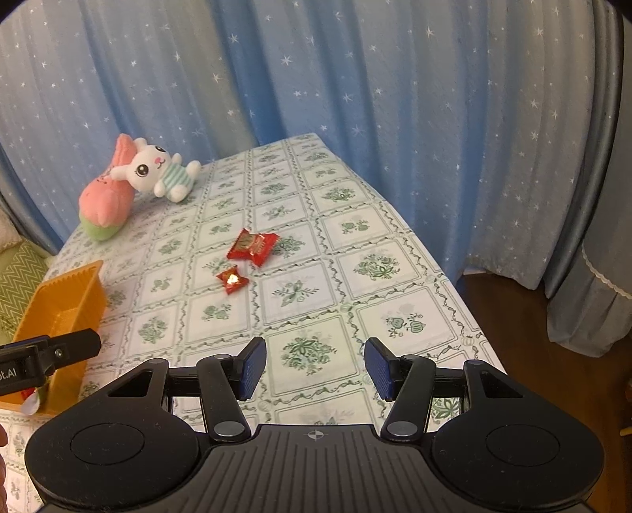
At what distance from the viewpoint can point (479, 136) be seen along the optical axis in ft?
2.483

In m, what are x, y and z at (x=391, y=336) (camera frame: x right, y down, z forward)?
(0.075, 0.062, 0.282)

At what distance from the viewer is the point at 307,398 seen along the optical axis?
25.3 centimetres

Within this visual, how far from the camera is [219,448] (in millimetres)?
50

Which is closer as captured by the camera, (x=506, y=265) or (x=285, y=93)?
(x=285, y=93)

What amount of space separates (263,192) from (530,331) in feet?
3.802

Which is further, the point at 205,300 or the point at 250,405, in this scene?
the point at 205,300

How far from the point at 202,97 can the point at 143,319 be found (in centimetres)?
62.1

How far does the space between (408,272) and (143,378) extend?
1.006ft

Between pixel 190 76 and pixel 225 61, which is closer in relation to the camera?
pixel 225 61

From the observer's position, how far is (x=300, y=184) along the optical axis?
527 mm

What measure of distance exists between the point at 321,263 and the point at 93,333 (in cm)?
27.4

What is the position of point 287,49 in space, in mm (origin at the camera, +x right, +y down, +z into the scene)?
(-71, -584, 607)

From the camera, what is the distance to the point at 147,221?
578 mm

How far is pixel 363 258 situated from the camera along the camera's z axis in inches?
14.40

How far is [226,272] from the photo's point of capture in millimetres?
371

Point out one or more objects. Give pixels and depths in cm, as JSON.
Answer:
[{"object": "larger packet", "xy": [253, 247], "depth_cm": 38.7}, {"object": "pink star plush", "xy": [105, 201], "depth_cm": 49.2}, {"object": "white bunny plush", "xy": [158, 170], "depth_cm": 54.6}, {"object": "small candy", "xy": [232, 279], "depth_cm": 36.5}, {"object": "orange plastic tray", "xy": [63, 296], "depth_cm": 40.4}]

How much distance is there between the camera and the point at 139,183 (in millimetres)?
530
